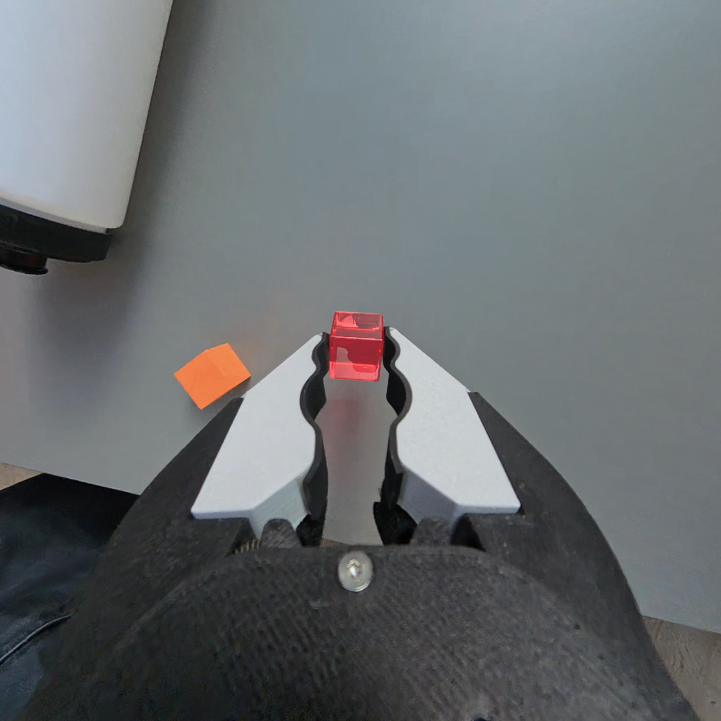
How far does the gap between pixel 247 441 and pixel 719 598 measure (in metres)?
0.300

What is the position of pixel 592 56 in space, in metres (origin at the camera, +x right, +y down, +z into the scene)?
(0.110, -0.144, 0.144)

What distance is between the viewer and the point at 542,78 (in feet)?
0.485

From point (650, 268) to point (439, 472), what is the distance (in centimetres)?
17.5

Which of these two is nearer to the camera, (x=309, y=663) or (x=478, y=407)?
(x=309, y=663)

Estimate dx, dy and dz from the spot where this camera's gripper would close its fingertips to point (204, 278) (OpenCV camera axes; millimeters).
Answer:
(-95, -38, 34)

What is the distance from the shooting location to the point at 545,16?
0.143 metres

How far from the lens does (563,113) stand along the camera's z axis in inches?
5.89

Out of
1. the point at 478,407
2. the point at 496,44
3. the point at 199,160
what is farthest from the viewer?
the point at 199,160

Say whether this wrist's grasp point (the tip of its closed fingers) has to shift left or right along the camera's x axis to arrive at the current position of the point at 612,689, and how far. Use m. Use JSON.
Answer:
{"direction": "right", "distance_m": 0.034}

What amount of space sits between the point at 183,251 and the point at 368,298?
4.61 inches

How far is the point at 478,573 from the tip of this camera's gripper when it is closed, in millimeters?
116

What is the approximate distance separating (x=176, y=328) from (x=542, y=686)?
0.221 metres

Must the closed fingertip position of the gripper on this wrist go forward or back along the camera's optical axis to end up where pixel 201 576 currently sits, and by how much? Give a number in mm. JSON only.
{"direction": "back", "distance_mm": 103}

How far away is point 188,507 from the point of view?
6.4 centimetres

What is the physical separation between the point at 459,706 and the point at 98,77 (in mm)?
230

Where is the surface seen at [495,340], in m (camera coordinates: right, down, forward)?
(0.077, -0.012, 0.174)

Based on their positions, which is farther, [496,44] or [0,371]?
[0,371]

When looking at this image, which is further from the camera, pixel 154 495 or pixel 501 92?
pixel 501 92

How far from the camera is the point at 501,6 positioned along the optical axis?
14.5cm

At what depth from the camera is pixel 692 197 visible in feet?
0.490

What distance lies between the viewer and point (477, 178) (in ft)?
0.523

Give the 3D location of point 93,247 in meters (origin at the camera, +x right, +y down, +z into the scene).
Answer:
(-0.143, -0.061, 0.162)

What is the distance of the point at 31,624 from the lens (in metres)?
0.231

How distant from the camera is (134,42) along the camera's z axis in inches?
5.53

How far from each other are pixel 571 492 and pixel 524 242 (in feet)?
0.459

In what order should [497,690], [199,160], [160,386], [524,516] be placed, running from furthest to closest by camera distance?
[160,386] → [199,160] → [524,516] → [497,690]
